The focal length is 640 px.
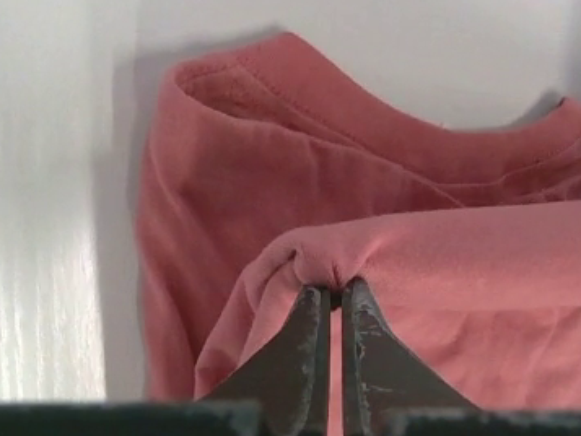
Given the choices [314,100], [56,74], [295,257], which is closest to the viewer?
[295,257]

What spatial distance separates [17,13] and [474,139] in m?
0.174

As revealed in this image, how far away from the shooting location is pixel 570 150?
0.938ft

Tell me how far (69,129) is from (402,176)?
0.118m

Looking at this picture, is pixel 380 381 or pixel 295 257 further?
pixel 295 257

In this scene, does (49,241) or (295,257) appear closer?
(295,257)

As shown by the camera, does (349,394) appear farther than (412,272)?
No

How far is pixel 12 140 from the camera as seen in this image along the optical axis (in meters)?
0.175

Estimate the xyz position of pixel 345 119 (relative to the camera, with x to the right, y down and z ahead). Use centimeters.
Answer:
(2.0, -3.6, 22.5)

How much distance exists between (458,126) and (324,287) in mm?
142

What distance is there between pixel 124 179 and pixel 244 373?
0.116 meters

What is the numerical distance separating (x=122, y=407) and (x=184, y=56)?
173 millimetres

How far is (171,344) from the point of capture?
200 mm

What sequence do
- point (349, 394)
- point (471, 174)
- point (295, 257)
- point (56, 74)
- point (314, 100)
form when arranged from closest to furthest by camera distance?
point (349, 394), point (295, 257), point (56, 74), point (314, 100), point (471, 174)

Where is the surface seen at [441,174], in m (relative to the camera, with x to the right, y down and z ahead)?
(0.062, -0.018, 0.251)

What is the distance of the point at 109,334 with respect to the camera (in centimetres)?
19.8

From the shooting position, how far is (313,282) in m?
0.142

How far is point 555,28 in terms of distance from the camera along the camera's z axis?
27.6 cm

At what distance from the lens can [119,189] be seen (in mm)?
192

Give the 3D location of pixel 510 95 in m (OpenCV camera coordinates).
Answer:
(0.097, -0.055, 0.268)

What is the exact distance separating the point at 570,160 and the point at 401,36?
11.3 centimetres

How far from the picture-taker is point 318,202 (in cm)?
21.8

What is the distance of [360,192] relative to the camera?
226 mm
